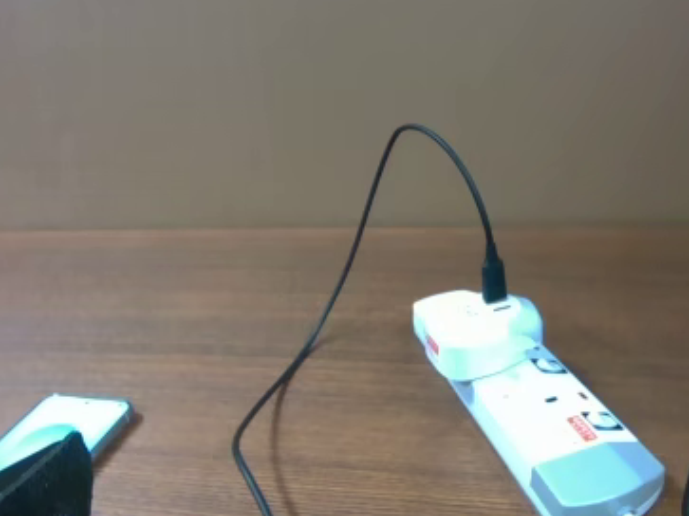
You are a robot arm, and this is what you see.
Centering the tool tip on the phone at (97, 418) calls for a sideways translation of one hundred eighty-five millimetres to the left.
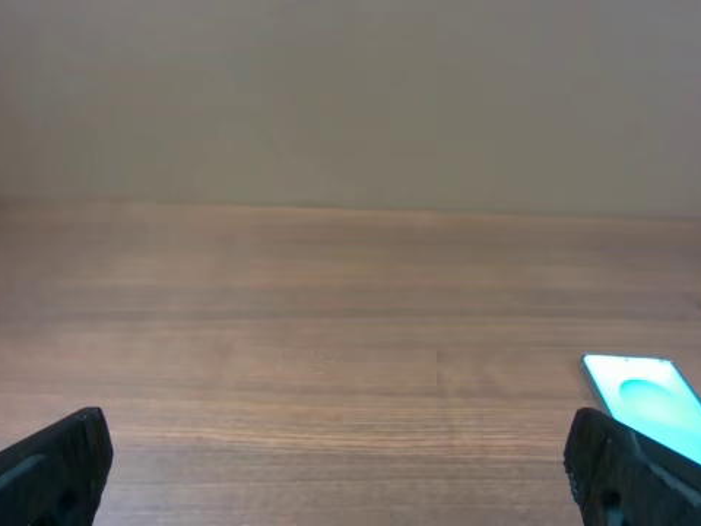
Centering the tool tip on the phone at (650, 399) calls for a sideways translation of two hundred nineteen millimetres to the right.
